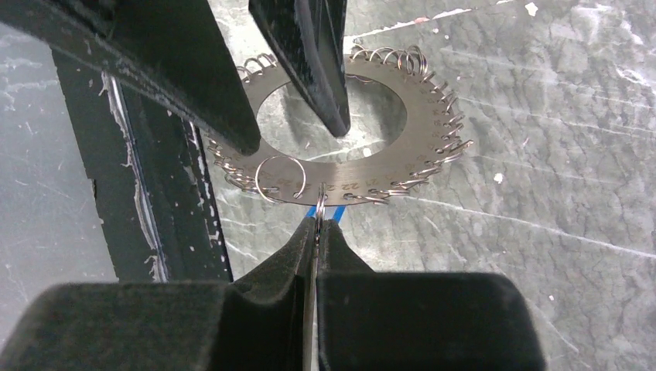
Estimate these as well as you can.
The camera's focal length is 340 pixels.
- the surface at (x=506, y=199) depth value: 239 millimeters
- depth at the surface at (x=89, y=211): 307 millimeters
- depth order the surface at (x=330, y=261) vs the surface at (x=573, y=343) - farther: the surface at (x=573, y=343)
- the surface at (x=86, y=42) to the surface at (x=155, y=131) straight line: 226 millimeters
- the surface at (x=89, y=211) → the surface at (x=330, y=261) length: 312 millimeters
